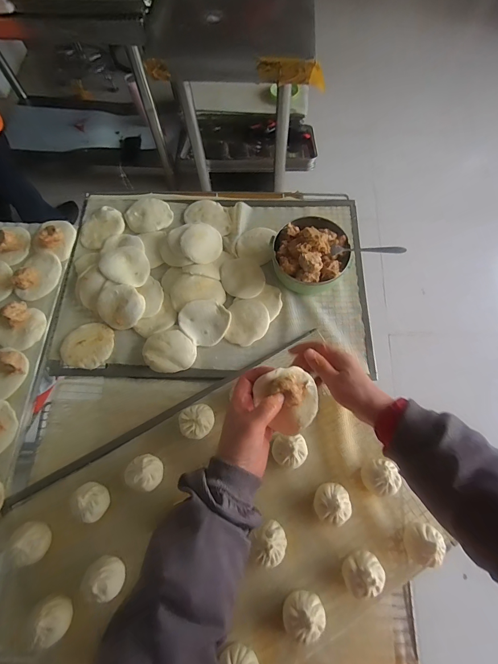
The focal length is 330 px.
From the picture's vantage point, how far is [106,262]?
66.1 centimetres

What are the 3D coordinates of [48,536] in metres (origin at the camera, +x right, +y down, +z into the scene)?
(-0.301, 0.307, 0.500)

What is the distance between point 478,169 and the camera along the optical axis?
1794mm

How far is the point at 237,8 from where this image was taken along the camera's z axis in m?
1.050

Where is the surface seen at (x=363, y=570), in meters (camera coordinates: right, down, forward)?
(0.154, 0.322, 0.444)

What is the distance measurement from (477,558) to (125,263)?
688mm

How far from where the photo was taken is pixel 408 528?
48.0 centimetres

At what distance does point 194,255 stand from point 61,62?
7.503 feet

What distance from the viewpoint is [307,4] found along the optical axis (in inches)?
41.62

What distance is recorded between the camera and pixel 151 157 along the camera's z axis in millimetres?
1573

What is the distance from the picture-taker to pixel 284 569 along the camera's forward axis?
478 millimetres

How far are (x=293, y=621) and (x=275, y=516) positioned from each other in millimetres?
125

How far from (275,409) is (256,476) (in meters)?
0.075

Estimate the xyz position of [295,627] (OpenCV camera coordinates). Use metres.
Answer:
(0.061, 0.394, 0.438)

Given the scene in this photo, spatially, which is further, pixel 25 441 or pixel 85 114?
pixel 85 114

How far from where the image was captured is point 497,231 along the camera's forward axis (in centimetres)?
168.9

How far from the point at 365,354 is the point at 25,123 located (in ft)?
6.419

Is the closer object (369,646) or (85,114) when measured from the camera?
(369,646)

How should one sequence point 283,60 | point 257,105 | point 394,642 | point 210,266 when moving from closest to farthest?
point 394,642 → point 210,266 → point 283,60 → point 257,105

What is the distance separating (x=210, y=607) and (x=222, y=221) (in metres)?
0.641

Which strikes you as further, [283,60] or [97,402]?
[283,60]

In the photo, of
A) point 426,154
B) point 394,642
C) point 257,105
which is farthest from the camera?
point 426,154

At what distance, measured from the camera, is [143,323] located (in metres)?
0.629
